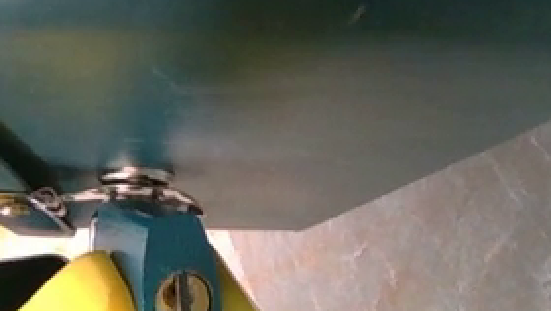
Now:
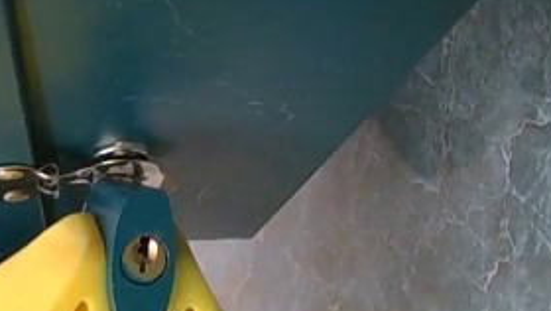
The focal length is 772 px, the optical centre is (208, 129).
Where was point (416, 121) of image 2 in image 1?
out of view
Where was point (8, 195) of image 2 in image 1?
moved
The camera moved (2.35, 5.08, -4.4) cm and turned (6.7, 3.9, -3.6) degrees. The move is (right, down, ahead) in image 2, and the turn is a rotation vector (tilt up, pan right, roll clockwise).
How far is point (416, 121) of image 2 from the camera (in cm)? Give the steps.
Match in image 1: out of view, so can't triangulate
Depth by eye ≈ 18.5 cm
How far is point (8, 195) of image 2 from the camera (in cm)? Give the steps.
Match in image 1: it moved, so can't triangulate
Depth by eye ≈ 15.6 cm
